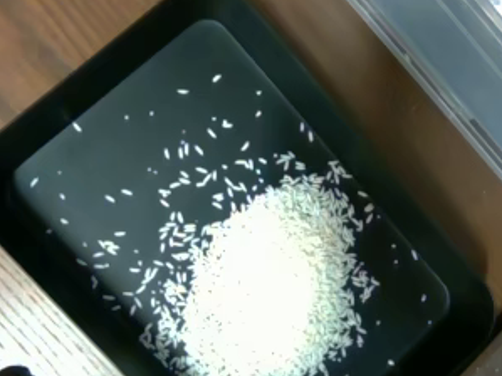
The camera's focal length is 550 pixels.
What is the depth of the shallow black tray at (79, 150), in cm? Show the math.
Real size ≈ 19.9 cm
Edge pixels: (117, 363), (355, 136)
Apparent size = √((355 − 117)² + (363 − 136)²) = 329 px
Depth = focal length × real size / apparent size = 550 × 19.9 / 329 = 33.3 cm
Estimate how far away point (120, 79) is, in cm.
32.8
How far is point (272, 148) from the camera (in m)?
0.343
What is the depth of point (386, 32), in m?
0.357
